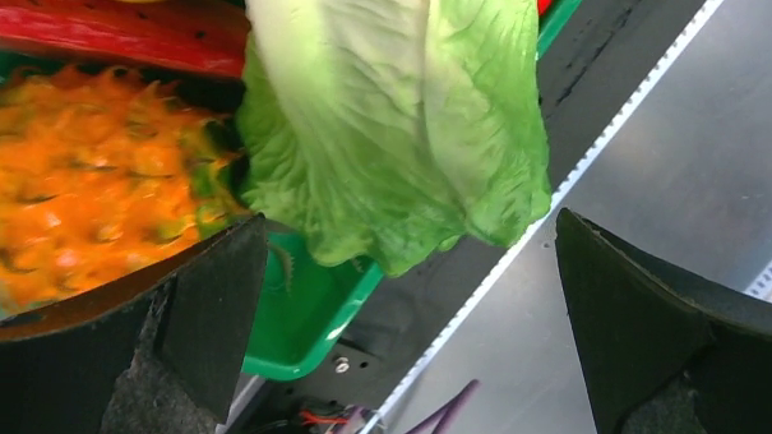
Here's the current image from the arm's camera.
Query: Distance between end-effector fingertips and the lettuce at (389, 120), in meters?
Result: 0.033
